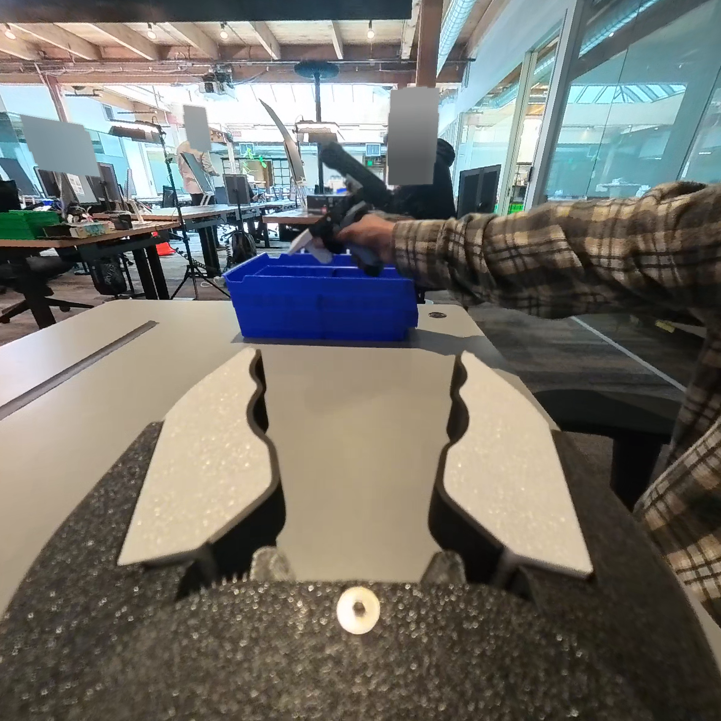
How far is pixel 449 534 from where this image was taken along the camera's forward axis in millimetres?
71

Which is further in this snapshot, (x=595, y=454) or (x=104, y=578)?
(x=595, y=454)

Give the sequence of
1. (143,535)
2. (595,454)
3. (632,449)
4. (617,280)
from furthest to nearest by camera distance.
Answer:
(595,454) → (632,449) → (617,280) → (143,535)

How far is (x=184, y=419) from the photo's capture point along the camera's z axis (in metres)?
0.088

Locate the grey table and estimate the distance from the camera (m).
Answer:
(66, 410), 0.370 m

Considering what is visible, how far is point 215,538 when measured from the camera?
6.0 cm

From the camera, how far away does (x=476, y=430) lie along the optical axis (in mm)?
87

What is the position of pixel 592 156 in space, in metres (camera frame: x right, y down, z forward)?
(1.968, -1.717, 2.967)

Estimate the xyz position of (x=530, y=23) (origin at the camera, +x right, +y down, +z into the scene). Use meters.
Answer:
(1.879, -3.692, 3.938)

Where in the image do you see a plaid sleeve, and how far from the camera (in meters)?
(571, 256), 0.404 meters

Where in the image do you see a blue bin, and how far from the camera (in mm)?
(321, 304), 513 mm

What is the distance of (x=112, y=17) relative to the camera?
3.582 meters

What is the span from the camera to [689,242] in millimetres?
327

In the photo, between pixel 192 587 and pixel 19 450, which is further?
pixel 19 450

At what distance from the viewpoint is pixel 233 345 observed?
535 millimetres

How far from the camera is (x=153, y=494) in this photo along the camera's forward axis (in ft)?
0.225

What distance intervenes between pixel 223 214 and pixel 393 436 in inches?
150.56

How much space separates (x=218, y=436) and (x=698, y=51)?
10.883 ft

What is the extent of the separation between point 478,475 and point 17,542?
0.317 metres

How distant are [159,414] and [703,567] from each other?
20.36 inches
